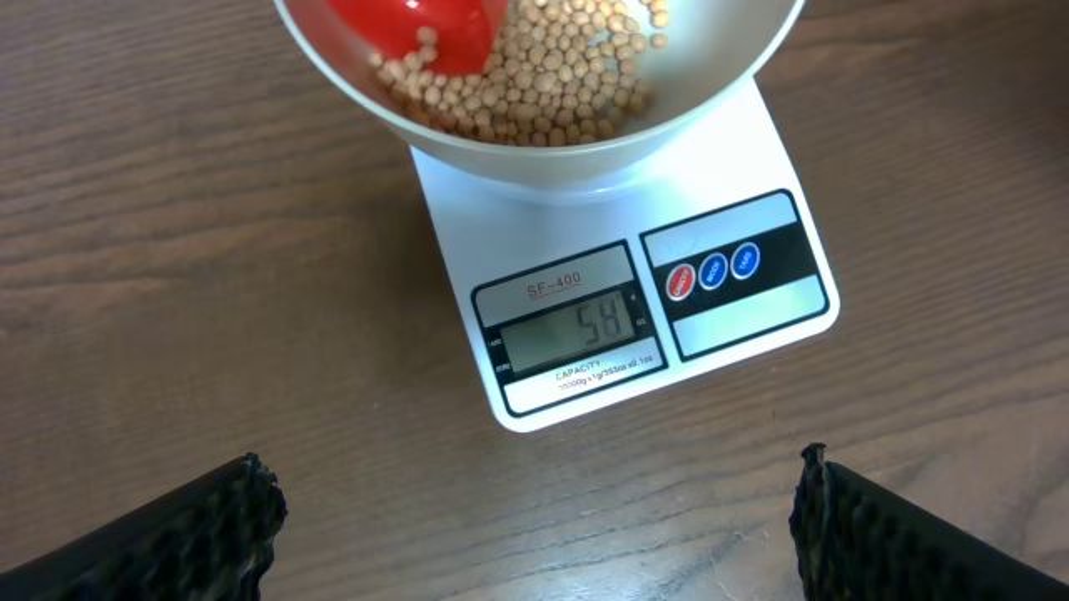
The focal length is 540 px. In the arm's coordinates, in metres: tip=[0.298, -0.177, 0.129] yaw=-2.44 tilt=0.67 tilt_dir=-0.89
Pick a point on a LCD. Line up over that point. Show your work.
LCD: at (577, 331)
Where the gripper would land: (530, 449)
Error right in the picture: about 0.019 m
Error up in the picture: about 0.047 m
Picture right, in the arm's axes = (cos(yaw), sin(yaw)) = (cos(-2.44), sin(-2.44)) = (-0.764, -0.645)
Picture up, in the arm's axes = (-sin(yaw), cos(yaw)) = (0.645, -0.764)
Move = error right * picture right + error up * picture up = 0.019 * (-0.764, -0.645) + 0.047 * (0.645, -0.764) = (0.016, -0.048) m
Target = tip + move = (0.298, -0.177) + (0.016, -0.048) = (0.314, -0.225) m
Distance to move = sqrt(0.016^2 + (-0.048)^2) = 0.051 m
Lined up to begin with (within 0.02 m)? 0.051 >= 0.02, so no
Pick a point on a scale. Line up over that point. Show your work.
Scale: at (476, 236)
Where the gripper would land: (530, 449)
Error right in the picture: about -0.023 m
Error up in the picture: about 0.085 m
Picture right, in the arm's axes = (cos(yaw), sin(yaw)) = (cos(-2.44), sin(-2.44)) = (-0.764, -0.645)
Picture up, in the arm's axes = (-sin(yaw), cos(yaw)) = (0.645, -0.764)
Move = error right * picture right + error up * picture up = -0.023 * (-0.764, -0.645) + 0.085 * (0.645, -0.764) = (0.072, -0.050) m
Target = tip + move = (0.298, -0.177) + (0.072, -0.050) = (0.370, -0.227) m
Distance to move = sqrt(0.072^2 + (-0.050)^2) = 0.088 m
Lined up to begin with (within 0.02 m)? 0.088 >= 0.02, so no
